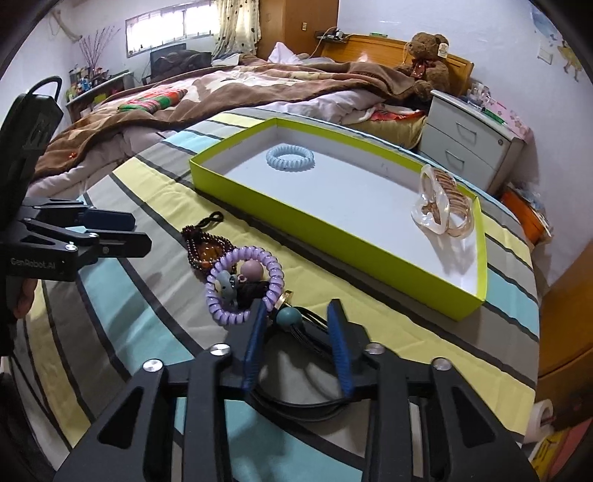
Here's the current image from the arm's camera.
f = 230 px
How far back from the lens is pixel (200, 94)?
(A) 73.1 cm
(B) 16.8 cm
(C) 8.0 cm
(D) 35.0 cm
(A) 73.1 cm
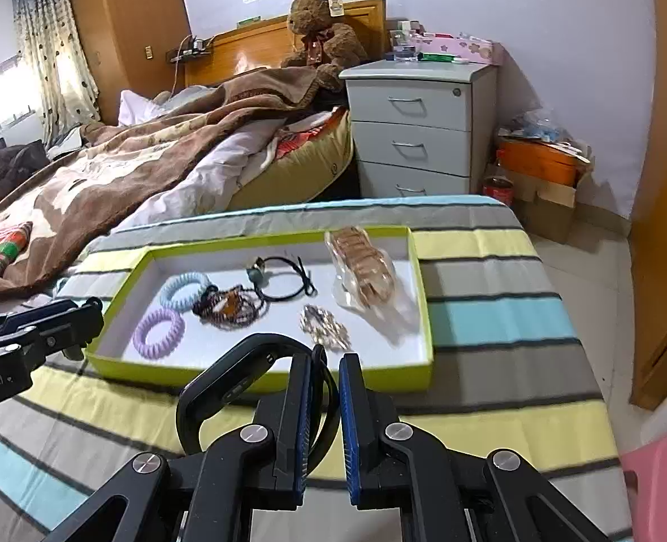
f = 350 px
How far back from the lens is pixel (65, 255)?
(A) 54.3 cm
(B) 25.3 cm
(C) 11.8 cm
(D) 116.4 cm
(A) 54.3 cm
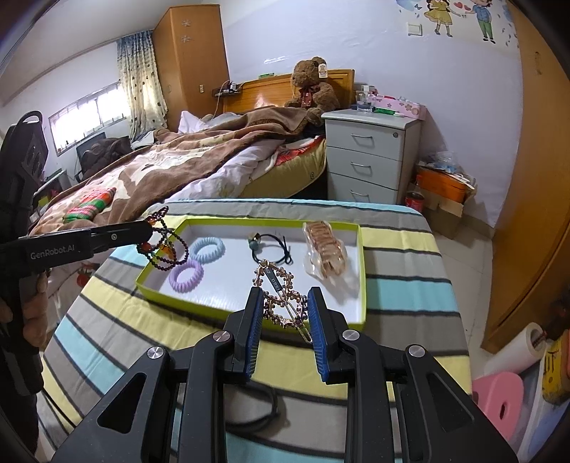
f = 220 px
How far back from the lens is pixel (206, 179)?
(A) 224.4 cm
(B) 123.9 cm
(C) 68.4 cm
(C) 68.4 cm
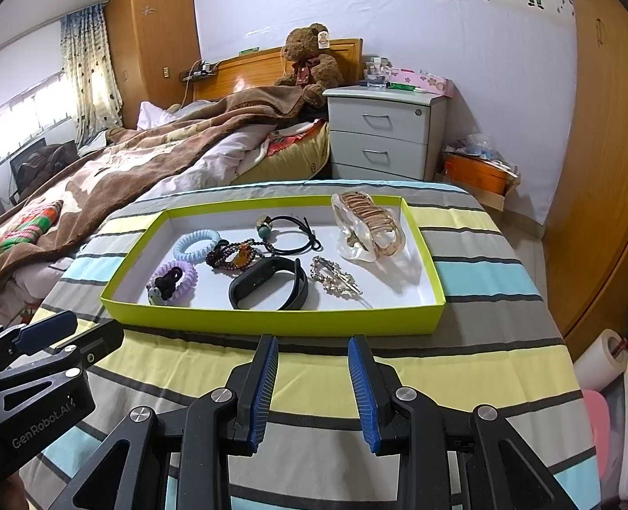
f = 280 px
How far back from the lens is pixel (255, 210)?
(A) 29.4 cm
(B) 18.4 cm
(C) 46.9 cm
(A) 29.4 cm
